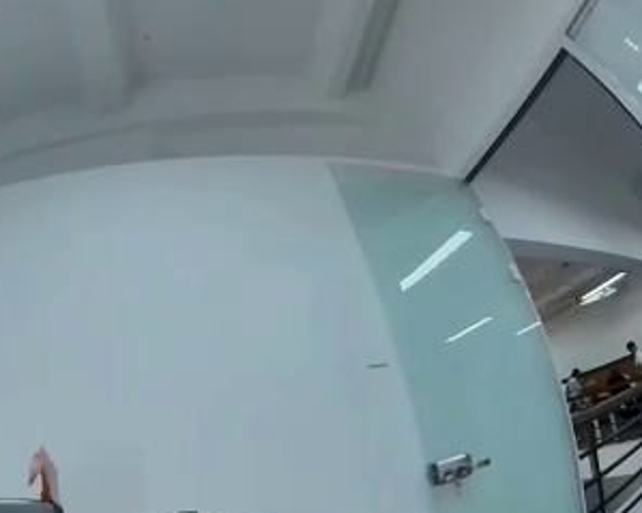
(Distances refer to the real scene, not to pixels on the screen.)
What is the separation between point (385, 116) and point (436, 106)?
1.662 feet

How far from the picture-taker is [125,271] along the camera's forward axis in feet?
3.48

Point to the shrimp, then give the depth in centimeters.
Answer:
(46, 468), 11.2 centimeters

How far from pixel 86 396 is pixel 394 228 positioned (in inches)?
55.29

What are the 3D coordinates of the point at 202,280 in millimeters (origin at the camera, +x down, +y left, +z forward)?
(73, 422, 1142)

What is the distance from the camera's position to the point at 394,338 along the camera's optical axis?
123.8cm

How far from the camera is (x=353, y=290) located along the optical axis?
1330 mm

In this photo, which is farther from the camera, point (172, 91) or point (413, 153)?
point (413, 153)

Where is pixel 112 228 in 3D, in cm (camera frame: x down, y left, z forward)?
(-15.8, 80.7, 115.5)

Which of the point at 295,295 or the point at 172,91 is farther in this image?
the point at 172,91

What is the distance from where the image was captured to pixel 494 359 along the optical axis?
1.32m

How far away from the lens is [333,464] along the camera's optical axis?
918 millimetres

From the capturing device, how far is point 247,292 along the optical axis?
1.17 meters

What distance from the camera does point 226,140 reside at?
1965 mm

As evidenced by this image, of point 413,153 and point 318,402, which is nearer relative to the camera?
point 318,402

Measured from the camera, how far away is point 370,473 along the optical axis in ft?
3.10

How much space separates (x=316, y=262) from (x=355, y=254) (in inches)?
7.39

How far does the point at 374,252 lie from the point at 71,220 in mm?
1268
